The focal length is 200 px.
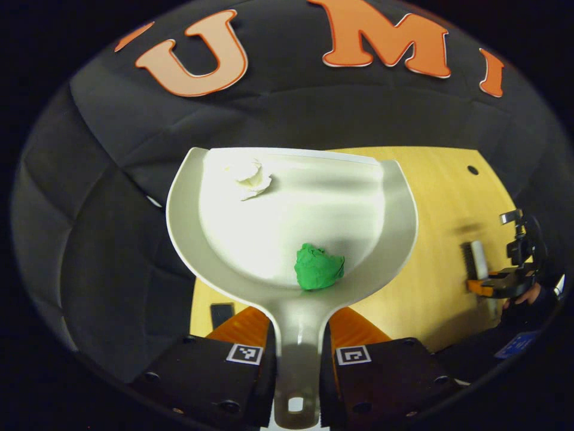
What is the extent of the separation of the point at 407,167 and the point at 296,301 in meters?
0.756

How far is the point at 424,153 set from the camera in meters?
0.649

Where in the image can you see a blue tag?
(518,345)

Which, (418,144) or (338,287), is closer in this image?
(338,287)

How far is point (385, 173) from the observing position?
17.7 cm

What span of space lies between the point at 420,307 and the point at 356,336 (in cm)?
49.0

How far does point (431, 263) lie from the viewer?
1.437 feet

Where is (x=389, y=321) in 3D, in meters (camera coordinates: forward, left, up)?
(0.380, -0.269, -0.320)

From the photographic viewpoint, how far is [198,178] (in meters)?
0.174

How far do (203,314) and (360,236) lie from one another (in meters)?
0.658

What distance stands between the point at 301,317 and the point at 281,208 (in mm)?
111

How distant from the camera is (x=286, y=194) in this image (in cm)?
18.2

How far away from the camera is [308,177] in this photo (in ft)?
0.601

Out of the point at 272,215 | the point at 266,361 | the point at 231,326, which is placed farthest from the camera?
the point at 272,215

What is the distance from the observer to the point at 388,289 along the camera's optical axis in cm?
43.9

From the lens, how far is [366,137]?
26.35 inches

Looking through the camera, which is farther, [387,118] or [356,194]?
[387,118]

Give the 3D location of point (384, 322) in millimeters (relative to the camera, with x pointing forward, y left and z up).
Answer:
(383, -254, -323)
